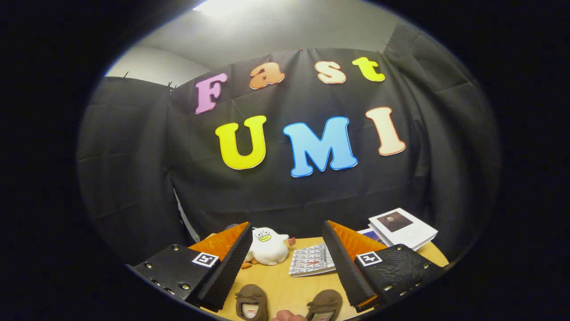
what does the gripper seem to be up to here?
The gripper is open and facing a tabletop with several items on it, but it isn't holding anything yet, so the exact task isn't clear.
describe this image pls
A fisheye view past two open gripper fingers shows a wooden table with a white toy, a pair of brown shoe-like items and some booklet-like items, in front of a black curtain with colourful letters reading "Fast UMI".
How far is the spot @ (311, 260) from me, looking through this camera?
15.6 inches
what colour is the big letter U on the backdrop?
The letter U is yellow.
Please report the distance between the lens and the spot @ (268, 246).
17.8 inches
